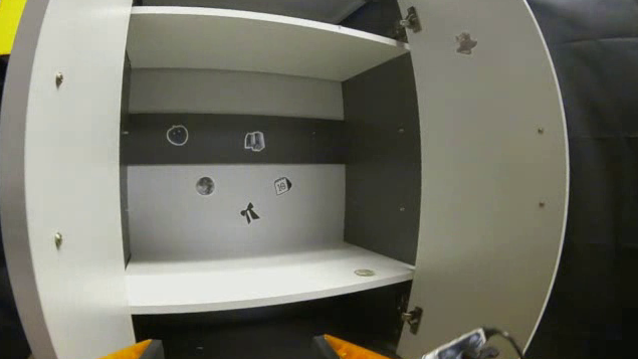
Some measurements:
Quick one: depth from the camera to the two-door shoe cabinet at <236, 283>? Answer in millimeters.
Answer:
464 mm
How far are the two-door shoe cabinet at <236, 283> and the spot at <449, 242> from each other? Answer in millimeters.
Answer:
350 mm
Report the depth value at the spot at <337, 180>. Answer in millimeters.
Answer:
791 mm
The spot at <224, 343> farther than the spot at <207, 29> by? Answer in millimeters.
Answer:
90 mm
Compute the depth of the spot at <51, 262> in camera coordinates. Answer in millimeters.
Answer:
123 mm
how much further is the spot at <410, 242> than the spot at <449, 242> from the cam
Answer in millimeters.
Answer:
103 mm
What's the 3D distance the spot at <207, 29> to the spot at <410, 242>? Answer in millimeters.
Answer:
560 mm
